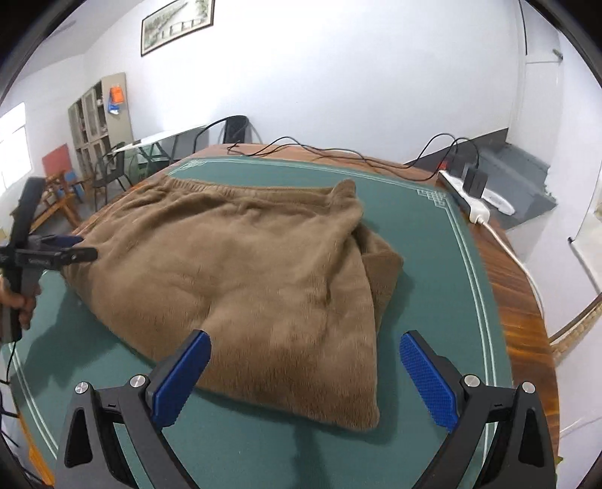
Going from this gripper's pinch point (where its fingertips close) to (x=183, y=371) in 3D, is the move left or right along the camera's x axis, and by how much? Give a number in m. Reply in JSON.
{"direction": "left", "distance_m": 0.049}

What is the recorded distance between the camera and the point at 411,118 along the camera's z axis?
57.21 inches

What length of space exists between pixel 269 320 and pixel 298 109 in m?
2.050

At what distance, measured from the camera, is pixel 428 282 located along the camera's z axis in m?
0.251

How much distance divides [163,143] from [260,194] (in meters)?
2.375

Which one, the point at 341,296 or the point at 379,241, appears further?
the point at 379,241

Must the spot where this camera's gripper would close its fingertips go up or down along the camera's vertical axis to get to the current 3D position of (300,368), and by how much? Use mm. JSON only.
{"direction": "down", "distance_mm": 29}

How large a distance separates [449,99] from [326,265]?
2.014m

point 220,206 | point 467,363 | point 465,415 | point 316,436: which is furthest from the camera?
point 220,206

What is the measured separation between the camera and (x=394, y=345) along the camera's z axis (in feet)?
0.628

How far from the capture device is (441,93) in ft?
3.981

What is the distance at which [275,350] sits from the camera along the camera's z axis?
146 mm

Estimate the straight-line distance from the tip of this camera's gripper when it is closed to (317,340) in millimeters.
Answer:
25

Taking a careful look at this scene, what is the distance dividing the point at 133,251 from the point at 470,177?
0.632 meters

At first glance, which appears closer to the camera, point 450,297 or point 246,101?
point 450,297

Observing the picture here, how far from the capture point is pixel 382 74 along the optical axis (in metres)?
1.278

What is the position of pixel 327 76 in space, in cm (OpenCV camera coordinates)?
(18.1, -153.6, 141.5)

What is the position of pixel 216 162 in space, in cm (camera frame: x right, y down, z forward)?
(-25.1, -29.0, 57.6)

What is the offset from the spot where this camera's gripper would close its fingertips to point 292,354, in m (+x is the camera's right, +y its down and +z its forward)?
(-0.010, 0.021, 0.013)

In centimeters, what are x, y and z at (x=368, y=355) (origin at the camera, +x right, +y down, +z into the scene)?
(4.2, 6.0, 14.1)

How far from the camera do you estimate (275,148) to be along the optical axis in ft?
2.243

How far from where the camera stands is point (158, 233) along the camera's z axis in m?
0.248

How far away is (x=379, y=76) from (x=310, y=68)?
564 mm

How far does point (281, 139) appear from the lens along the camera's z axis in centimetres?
190.4

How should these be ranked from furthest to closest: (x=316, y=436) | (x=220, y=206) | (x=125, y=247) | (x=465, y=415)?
(x=220, y=206), (x=125, y=247), (x=316, y=436), (x=465, y=415)

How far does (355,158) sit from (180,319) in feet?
2.019

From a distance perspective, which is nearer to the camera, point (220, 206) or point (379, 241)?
point (379, 241)
